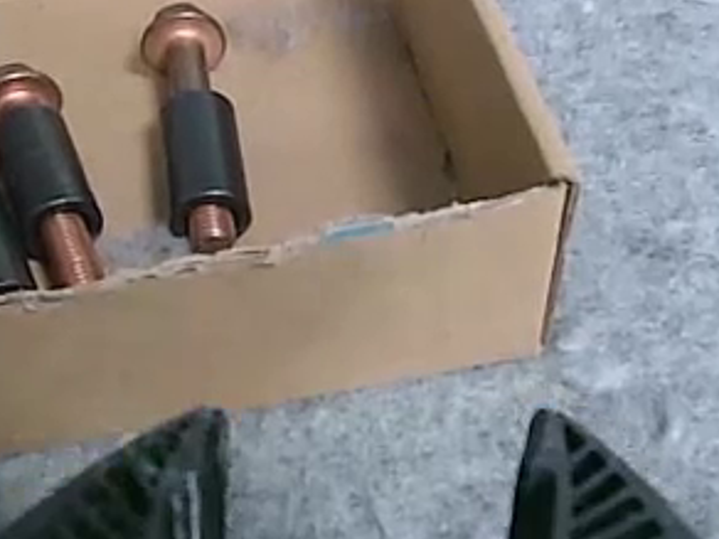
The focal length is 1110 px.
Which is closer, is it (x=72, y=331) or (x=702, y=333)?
(x=72, y=331)

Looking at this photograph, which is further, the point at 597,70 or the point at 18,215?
the point at 597,70

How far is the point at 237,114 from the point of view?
0.922 feet

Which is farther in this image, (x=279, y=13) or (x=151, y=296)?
(x=279, y=13)

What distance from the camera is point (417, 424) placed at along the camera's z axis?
0.223 metres

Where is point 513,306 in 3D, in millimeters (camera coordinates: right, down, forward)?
(30, 7, 218)

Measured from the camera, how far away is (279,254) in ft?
0.615

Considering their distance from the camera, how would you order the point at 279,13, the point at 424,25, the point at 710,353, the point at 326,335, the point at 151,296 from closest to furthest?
the point at 151,296 → the point at 326,335 → the point at 710,353 → the point at 424,25 → the point at 279,13

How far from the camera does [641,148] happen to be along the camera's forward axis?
27.3 cm

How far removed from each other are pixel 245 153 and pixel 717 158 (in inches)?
4.50

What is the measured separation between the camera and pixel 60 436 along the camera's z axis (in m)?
0.218

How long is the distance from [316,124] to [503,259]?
8.9cm

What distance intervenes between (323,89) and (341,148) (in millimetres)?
23

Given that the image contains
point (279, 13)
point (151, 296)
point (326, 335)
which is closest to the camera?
point (151, 296)

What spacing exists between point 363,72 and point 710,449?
0.130 meters

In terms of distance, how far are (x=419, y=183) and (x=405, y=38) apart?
50mm

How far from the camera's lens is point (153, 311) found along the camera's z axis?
7.57 inches

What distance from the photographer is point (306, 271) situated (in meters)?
0.193

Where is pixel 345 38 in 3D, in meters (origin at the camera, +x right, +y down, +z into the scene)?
(-0.004, -0.063, 0.299)

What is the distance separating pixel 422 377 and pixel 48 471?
7.7 cm

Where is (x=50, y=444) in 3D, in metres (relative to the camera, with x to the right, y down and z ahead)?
(-0.061, 0.035, 0.219)

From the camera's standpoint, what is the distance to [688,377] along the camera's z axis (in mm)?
230

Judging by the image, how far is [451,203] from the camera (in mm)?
260
